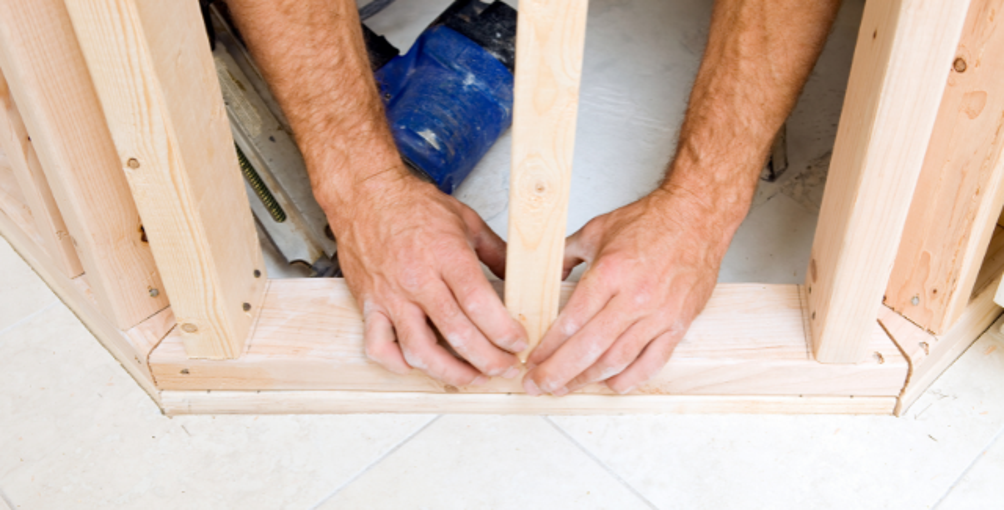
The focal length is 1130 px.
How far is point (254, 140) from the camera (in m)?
0.88
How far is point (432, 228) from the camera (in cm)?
74.5
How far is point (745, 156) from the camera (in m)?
0.78
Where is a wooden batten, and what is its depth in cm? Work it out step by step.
Position in the image: (697, 367)
Opposite edges: (157, 349), (904, 361)
Size in the image = sqrt((904 - 157)^2 + (361 - 349)^2) = 747 px
Real size ≈ 50.0 cm
Distance = focal length * real size / size in the image = 1130 * 50.0 / 747 = 75.6 cm
